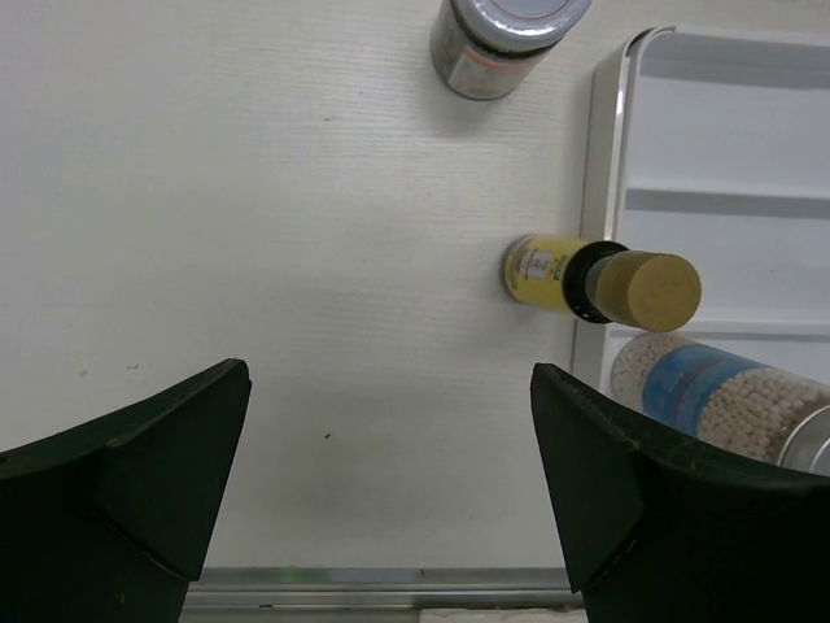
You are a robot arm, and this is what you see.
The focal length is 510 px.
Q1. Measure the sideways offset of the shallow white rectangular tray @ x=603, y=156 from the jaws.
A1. 117 millimetres right

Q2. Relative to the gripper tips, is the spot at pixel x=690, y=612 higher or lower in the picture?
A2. Lower

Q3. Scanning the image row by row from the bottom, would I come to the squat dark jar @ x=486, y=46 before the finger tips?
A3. No

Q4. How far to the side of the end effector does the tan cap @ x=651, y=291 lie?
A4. 91 millimetres right

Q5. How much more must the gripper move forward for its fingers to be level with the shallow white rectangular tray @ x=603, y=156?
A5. About 172 millimetres

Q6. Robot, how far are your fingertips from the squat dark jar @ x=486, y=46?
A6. About 169 millimetres

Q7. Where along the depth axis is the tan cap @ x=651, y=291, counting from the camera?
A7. About 176 millimetres

